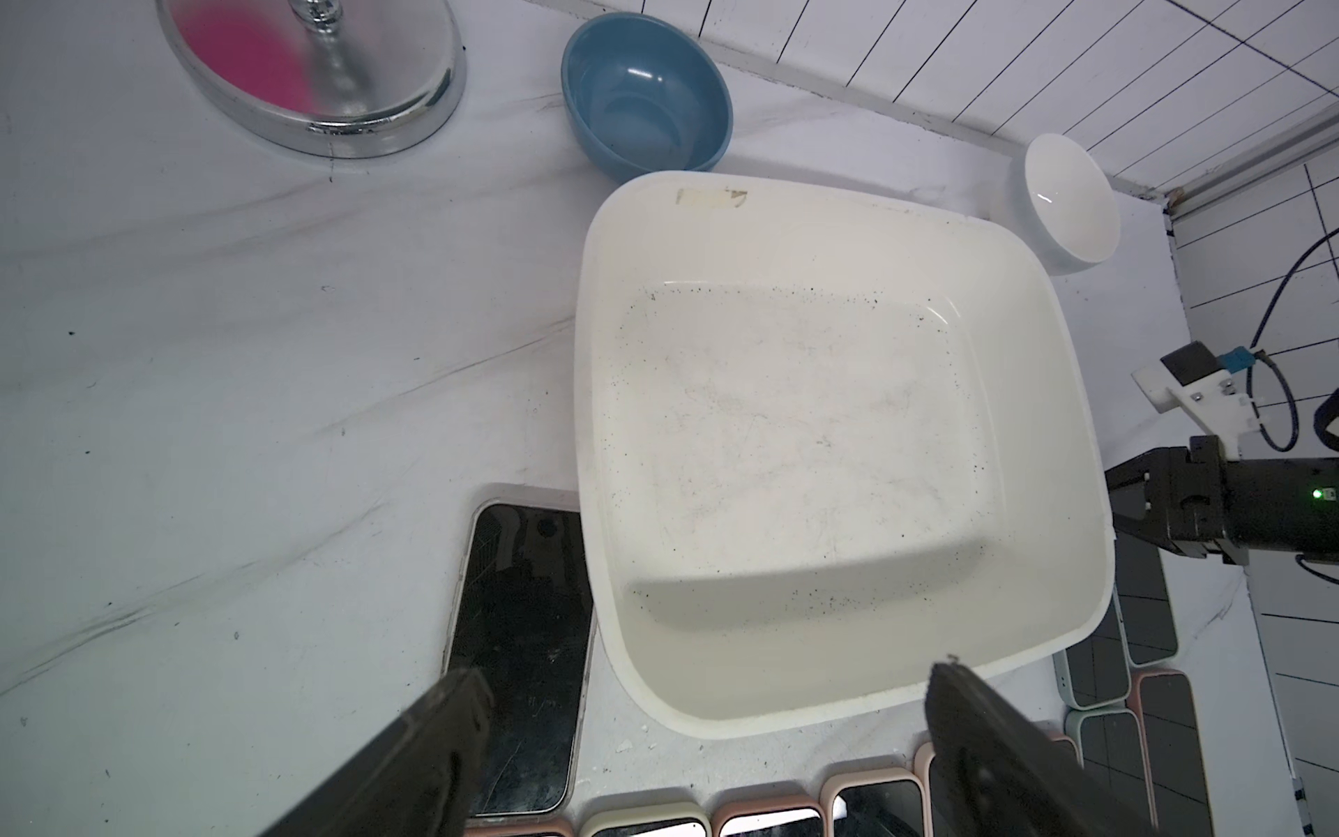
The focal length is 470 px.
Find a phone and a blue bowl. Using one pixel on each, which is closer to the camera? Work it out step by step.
Phone: pixel (523, 632), depth ≈ 26.1 cm
Blue bowl: pixel (644, 85), depth ≈ 34.7 cm
Comparison: 26.1 < 34.7
Closer: phone
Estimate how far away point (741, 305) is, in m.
0.350
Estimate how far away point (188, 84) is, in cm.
26.1
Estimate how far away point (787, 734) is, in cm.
30.5
